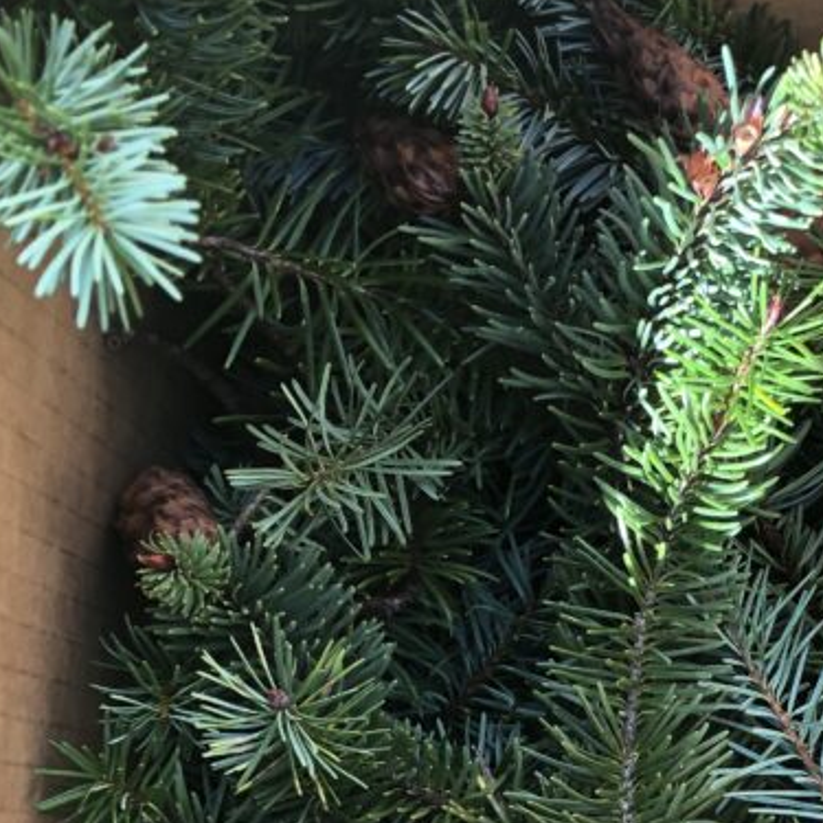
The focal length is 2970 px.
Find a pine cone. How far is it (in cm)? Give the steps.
Position in the image: (657, 69)
Endpoints: (591, 5), (714, 117)
Span in pixels = √((714 - 591)² + (117 - 5)²) = 166 px
True span ≈ 5.0 cm
Depth = focal length · true span / span in pixels = 2970 · 5.0 / 166 = 89.5 cm
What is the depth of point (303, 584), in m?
0.846
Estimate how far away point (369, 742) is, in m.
0.816
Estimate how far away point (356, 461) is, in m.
0.859
